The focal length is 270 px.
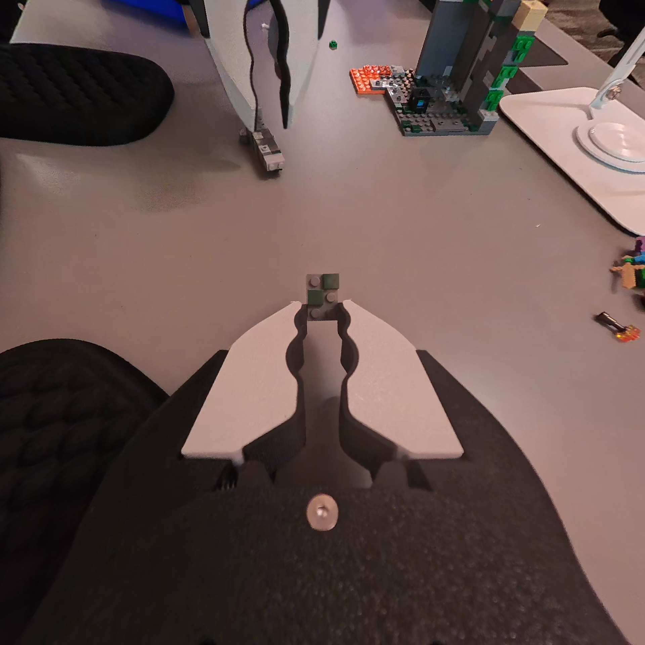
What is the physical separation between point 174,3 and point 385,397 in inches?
20.39

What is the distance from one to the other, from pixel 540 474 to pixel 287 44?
0.30 metres

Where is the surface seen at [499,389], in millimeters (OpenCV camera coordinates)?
(110, 42, 168)

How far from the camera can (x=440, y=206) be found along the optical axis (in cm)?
23.7

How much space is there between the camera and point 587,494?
0.479ft

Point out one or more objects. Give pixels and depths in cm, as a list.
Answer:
- desk (384,216): 22.7 cm
- column (264,146): 23.1 cm
- main model (464,70): 29.4 cm
- small grey plate (323,296): 13.6 cm

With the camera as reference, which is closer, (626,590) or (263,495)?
(263,495)

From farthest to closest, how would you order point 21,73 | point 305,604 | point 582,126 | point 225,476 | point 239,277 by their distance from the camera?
point 582,126, point 21,73, point 239,277, point 225,476, point 305,604

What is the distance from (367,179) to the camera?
24.6 cm

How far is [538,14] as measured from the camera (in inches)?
8.68

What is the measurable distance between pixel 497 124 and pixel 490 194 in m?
0.12

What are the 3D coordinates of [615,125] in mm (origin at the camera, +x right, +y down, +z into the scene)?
(315, -212, 291)

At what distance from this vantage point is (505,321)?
0.624 ft

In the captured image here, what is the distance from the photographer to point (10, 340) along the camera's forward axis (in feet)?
0.53

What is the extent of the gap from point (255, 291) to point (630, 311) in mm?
276

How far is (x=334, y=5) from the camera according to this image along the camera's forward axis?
0.41m

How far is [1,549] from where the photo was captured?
0.11 meters

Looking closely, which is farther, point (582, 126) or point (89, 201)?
point (582, 126)
